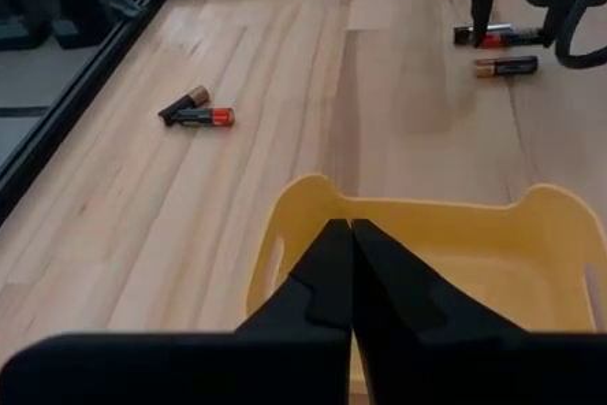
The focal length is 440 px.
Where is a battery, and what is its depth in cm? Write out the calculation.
Pixel: (522, 64)
Edges: (475, 69), (538, 64)
Apparent size = sqrt((538 - 475)^2 + (69 - 64)^2) = 63 px
Real size ≈ 4.8 cm
Depth = focal length * real size / apparent size = 440 * 4.8 / 63 = 33.5 cm
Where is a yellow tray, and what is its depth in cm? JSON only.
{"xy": [522, 253], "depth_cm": 24.4}
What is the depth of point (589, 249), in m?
0.198
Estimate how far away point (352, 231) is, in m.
0.096
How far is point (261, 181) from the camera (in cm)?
33.0
